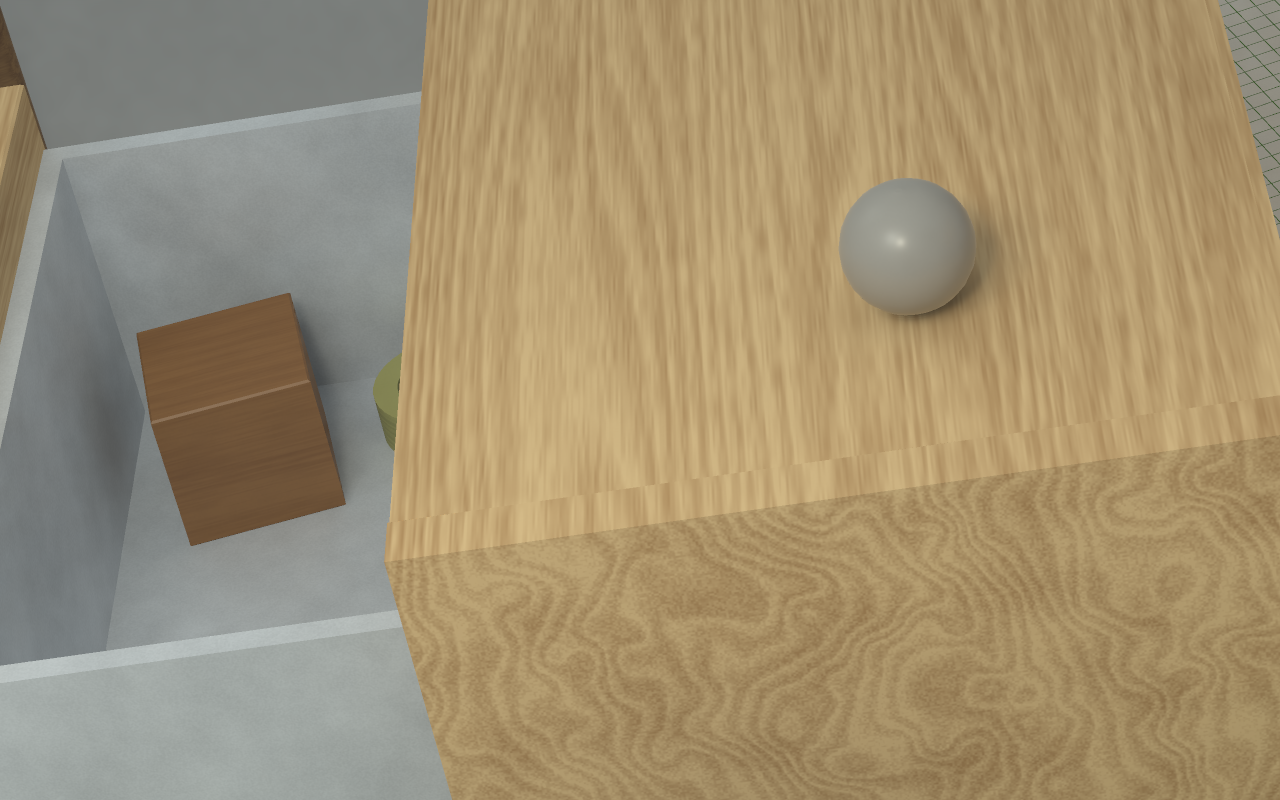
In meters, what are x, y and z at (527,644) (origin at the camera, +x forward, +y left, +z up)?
(1.031, 0.032, -0.069)

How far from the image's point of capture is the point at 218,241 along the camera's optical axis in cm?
132.7

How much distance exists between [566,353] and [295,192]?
0.872 ft

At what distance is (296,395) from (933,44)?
0.263m

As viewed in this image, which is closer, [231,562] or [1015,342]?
[1015,342]

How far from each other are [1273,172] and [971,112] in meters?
0.298

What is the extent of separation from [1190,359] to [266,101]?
198.7cm

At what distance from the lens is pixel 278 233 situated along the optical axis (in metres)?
1.325

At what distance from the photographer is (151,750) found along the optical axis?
1093 millimetres

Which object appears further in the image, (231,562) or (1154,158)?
(231,562)

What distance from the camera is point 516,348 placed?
3.552 feet

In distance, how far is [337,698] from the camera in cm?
108.1

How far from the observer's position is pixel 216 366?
4.225 ft

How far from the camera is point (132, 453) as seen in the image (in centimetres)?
134.4

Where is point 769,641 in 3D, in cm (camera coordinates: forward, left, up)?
(103.1, -3.7, -6.8)

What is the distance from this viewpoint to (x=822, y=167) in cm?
113.0

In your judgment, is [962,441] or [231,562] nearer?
[962,441]

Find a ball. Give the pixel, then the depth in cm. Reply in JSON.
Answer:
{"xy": [907, 246], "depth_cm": 103.4}
